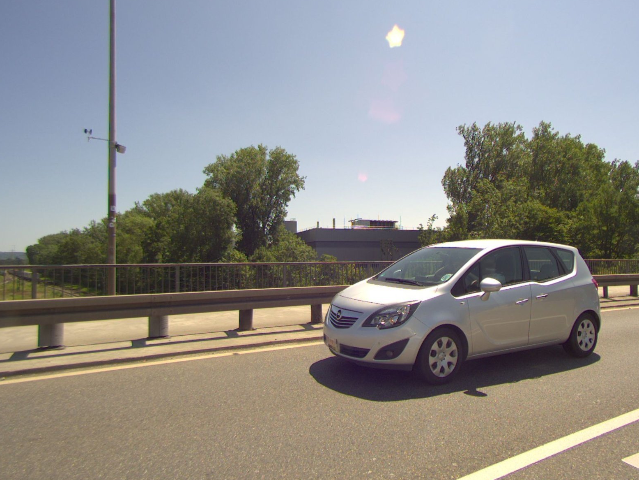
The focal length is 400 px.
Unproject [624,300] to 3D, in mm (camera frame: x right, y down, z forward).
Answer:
(8135, 1550, 10354)

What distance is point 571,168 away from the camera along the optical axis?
6889 cm

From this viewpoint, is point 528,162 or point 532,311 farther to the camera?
point 528,162

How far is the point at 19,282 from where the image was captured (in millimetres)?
7636

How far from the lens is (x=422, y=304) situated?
15.0ft

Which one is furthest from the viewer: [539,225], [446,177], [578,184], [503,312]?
[446,177]

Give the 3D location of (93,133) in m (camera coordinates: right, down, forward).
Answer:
(-4.60, -2.08, 8.54)

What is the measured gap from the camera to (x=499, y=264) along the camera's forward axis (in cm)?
485

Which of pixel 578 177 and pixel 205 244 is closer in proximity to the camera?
pixel 578 177

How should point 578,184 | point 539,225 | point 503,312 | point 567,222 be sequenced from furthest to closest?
point 578,184
point 539,225
point 567,222
point 503,312

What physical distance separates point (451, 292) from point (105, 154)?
752cm

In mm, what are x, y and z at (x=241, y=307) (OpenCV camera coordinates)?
(-1264, 1064, 6697)

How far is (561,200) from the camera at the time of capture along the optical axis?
196 feet

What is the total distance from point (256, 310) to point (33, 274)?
4.18 metres

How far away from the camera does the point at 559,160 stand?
67552 millimetres

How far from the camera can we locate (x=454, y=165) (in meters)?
76.5

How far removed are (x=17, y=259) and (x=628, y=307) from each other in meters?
12.9

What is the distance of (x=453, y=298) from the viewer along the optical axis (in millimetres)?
4538

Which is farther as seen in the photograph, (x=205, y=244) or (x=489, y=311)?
(x=205, y=244)

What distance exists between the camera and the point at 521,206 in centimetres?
5145

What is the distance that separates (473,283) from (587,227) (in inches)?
2107

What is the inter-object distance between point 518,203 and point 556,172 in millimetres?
28569

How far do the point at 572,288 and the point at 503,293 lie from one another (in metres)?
1.26
